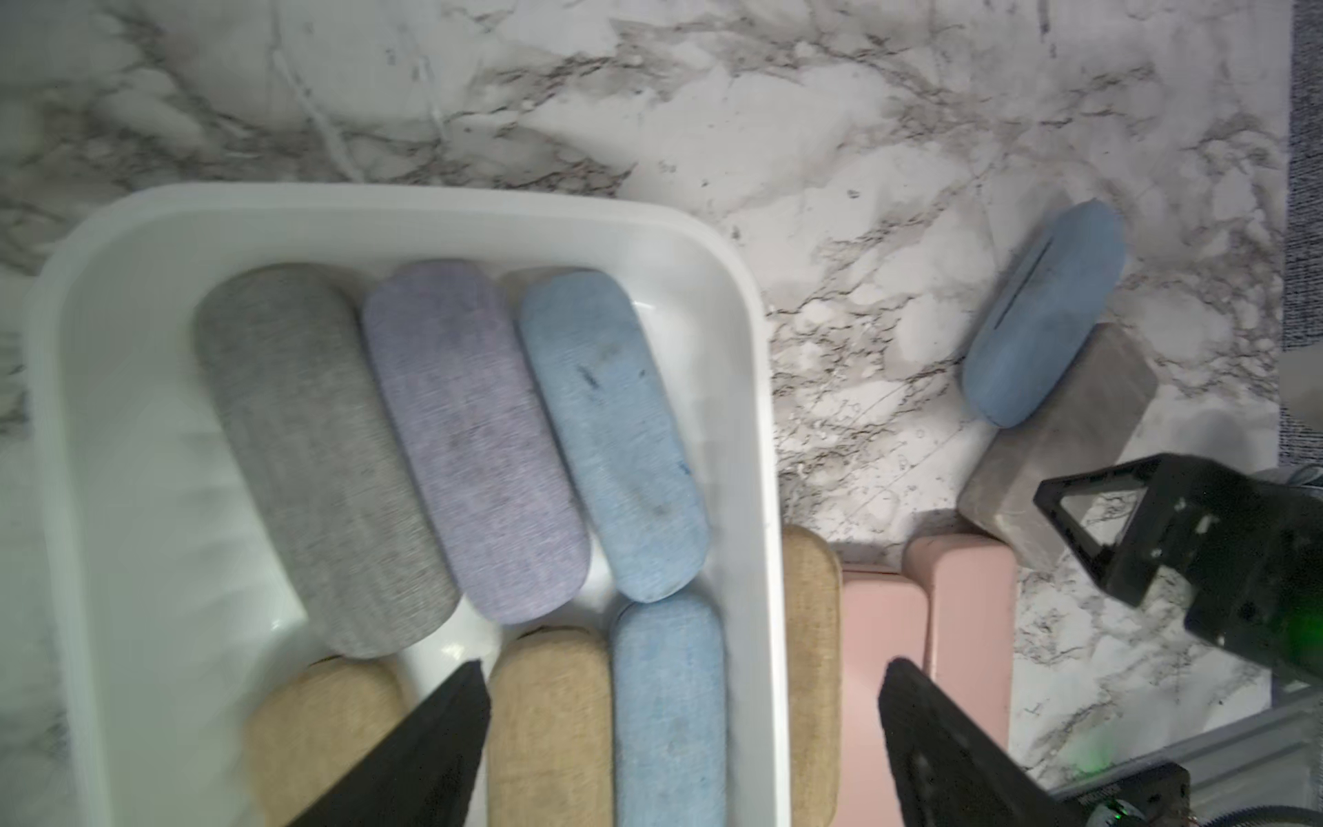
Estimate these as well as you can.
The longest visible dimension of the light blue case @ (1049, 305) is 15.4 centimetres.
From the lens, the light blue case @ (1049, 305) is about 28.7 centimetres away.
